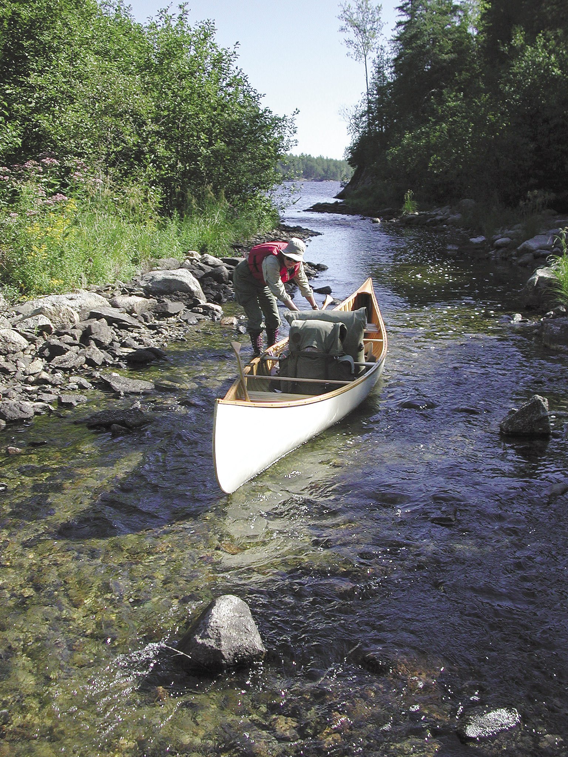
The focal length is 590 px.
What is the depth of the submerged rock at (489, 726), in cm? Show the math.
Endpoints: (457, 733), (519, 715)
Physical size ≈ 35.4 cm
Apparent size = √((519 − 457)² + (733 − 715)²) = 65 px
Distance = focal length × physical size / apparent size = 590 × 35.4 / 65 = 321.3 cm
